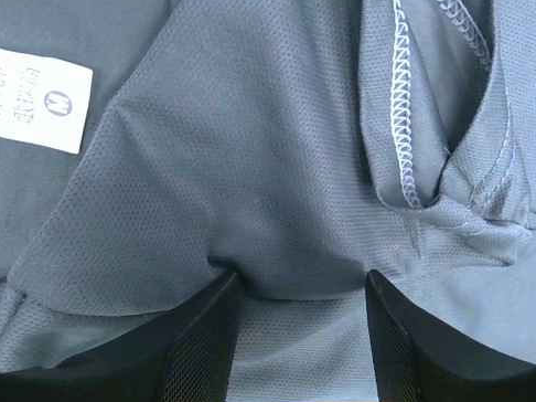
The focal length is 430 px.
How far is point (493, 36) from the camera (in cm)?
13.6
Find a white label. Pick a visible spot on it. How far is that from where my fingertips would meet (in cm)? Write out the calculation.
Where the fingertips would meet: at (299, 279), depth ≈ 14.9 cm
White label: at (20, 97), depth ≈ 11.1 cm
Ahead = object depth - fingertip depth = 11.1 - 14.9 = -3.8 cm
Right of the fingertips ≈ -7.1 cm
Down from the fingertips ≈ -5.2 cm
Total distance = sqrt(ahead^2 + right^2 + down^2) = sqrt((-3.8)^2 + (-7.1)^2 + (-5.2)^2) = 9.6 cm
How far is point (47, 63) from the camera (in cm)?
11.0
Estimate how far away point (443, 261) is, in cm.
16.9
